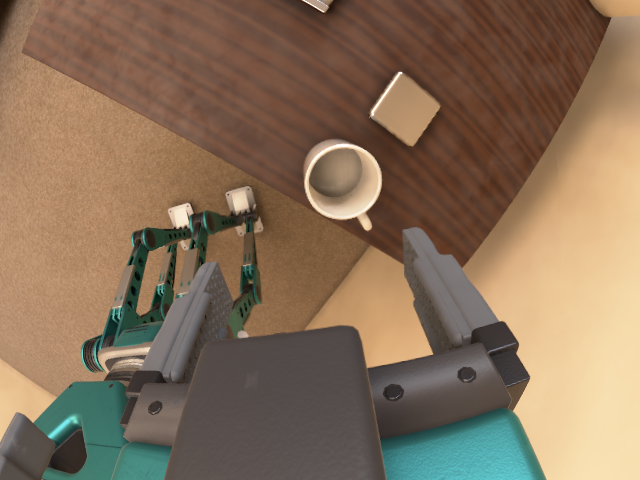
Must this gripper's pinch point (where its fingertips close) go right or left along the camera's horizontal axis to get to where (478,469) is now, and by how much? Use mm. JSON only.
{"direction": "right", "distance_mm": 33}

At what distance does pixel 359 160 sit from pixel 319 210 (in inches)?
4.10

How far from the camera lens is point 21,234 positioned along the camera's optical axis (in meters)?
1.17

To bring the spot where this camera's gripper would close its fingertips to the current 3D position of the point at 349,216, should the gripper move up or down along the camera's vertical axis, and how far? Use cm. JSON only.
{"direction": "up", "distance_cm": 4.2}

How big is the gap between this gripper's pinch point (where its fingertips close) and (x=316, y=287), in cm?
135.3

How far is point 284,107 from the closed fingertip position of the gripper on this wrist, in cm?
28.2

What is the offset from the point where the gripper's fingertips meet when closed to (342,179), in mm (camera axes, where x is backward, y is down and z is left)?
(-252, -97, -34)

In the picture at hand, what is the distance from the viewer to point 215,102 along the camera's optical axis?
13.88 inches

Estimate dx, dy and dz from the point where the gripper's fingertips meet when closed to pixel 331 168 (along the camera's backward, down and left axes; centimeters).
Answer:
(-24.4, -11.0, -1.9)

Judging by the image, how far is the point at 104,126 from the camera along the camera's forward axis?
104.7 centimetres

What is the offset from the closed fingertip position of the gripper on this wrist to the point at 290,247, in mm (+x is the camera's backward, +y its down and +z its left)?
(-1230, 19, 130)

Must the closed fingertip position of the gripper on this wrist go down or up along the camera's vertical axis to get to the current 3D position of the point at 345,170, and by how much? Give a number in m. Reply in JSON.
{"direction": "up", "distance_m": 0.108}

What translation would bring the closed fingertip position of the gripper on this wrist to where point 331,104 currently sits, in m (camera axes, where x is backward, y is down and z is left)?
(-0.213, -0.190, -0.019)

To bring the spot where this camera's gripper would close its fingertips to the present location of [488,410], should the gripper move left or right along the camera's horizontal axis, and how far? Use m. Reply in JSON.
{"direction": "right", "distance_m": 0.040}

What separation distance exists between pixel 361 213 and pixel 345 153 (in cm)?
9.3

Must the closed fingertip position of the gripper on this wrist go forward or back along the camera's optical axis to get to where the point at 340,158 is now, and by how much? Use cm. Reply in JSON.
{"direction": "forward", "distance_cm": 23.9}

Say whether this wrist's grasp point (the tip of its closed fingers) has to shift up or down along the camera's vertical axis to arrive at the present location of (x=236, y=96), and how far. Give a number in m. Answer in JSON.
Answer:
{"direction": "up", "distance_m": 0.198}

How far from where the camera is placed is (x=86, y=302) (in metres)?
1.40

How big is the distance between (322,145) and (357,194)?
8.1cm

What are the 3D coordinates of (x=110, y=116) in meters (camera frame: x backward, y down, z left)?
(-1.034, -0.532, 0.902)
